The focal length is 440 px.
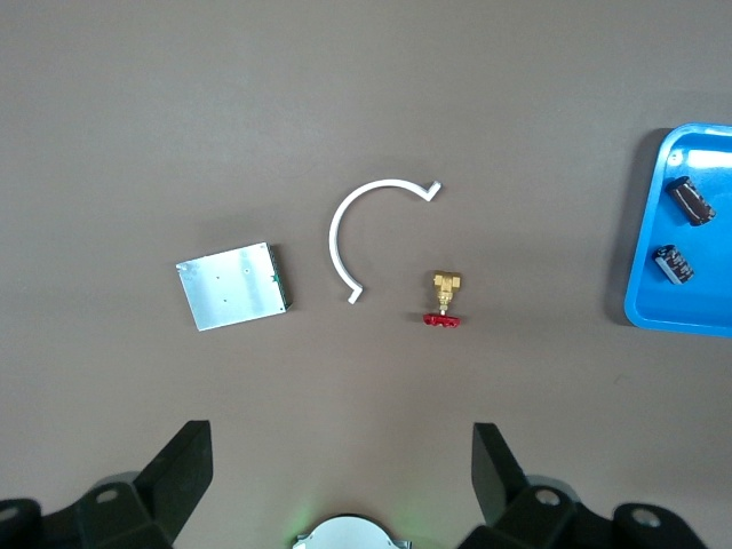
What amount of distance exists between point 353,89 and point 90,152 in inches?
14.67

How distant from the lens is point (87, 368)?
67.9cm

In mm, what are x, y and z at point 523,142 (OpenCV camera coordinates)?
(200, -179, 576)

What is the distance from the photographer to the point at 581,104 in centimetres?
56.3

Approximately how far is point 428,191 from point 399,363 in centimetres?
25.1

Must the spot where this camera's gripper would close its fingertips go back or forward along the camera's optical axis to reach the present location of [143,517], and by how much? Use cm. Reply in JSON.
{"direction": "back", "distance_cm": 7.1}

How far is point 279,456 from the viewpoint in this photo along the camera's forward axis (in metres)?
0.70

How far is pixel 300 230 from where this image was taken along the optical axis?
616 millimetres

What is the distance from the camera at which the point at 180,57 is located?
0.57 metres

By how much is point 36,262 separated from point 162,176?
0.24 metres

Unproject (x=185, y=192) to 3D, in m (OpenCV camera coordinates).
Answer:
(-0.255, -0.120, 0.612)

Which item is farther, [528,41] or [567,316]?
[567,316]

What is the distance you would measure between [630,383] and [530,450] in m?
0.18

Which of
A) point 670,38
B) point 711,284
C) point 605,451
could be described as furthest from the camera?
point 605,451

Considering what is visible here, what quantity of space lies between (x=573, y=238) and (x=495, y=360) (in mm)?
203

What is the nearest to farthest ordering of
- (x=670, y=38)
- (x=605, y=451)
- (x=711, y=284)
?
(x=670, y=38) < (x=711, y=284) < (x=605, y=451)

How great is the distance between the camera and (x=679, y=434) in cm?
65.5

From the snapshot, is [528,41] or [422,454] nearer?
[528,41]

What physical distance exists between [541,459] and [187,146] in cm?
68.9

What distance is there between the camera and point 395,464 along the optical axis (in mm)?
690

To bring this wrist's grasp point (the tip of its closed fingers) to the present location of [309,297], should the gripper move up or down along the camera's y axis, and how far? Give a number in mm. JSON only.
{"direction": "up", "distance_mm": 36}

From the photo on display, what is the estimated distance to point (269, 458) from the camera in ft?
2.29

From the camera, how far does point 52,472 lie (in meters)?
0.72

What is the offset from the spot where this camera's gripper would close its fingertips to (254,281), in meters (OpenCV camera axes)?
(-0.145, -0.059, 0.433)

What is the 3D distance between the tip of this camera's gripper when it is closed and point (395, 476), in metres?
0.59

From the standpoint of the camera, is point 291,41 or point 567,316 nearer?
point 291,41

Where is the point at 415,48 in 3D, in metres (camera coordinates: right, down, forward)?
(0.058, -0.292, 0.558)
